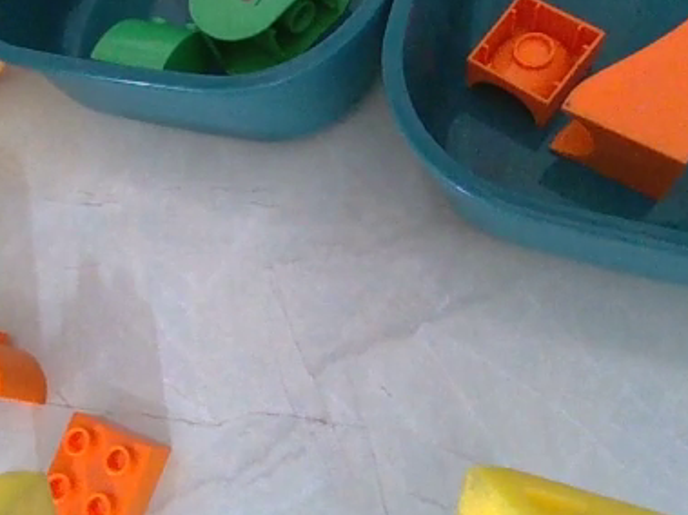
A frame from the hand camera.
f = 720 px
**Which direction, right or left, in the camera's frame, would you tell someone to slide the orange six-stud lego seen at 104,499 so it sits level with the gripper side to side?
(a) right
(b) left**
a

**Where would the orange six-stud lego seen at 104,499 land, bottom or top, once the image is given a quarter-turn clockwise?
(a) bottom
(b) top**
b

